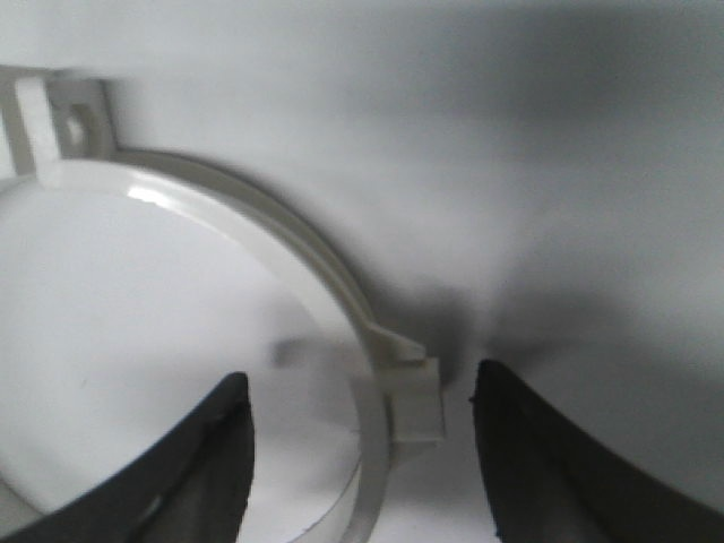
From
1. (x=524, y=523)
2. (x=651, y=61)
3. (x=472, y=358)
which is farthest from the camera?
(x=472, y=358)

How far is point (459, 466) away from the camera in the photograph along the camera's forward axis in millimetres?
139

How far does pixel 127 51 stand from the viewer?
0.398ft

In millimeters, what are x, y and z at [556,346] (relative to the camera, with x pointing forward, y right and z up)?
(128, 45, -20)

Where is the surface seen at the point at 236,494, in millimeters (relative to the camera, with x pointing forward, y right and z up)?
(98, -21, -41)

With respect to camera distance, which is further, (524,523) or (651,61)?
(651,61)

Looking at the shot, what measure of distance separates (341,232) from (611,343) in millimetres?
66

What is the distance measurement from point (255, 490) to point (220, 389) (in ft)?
0.203

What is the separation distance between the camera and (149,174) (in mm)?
106

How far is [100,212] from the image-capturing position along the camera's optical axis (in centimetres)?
13.3

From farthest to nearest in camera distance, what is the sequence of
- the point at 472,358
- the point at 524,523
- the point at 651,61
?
the point at 472,358, the point at 651,61, the point at 524,523

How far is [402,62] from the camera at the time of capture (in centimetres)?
11.8

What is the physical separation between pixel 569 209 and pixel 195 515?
3.65 inches

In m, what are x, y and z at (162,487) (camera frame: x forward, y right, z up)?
(0.073, -0.026, -0.030)

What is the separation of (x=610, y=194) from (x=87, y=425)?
0.141 meters

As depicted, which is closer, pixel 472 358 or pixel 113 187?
pixel 113 187

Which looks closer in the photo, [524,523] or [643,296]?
[524,523]

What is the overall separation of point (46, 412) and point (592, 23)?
159 millimetres

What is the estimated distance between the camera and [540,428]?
0.086 m

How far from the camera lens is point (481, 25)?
0.375 feet

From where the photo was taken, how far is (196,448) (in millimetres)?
83

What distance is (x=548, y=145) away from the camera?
0.118 m

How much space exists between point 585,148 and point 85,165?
0.330 feet
